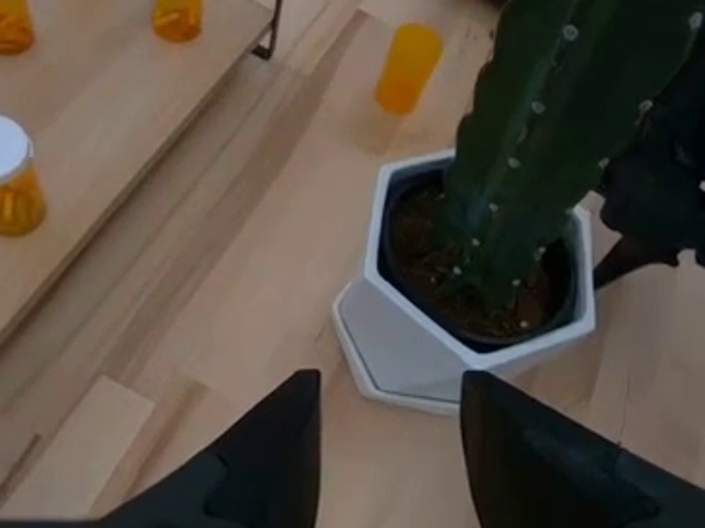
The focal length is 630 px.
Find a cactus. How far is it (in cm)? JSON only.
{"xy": [599, 20], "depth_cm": 20.0}
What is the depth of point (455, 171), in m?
0.316
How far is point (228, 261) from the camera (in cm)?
46.5
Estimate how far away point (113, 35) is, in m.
0.476
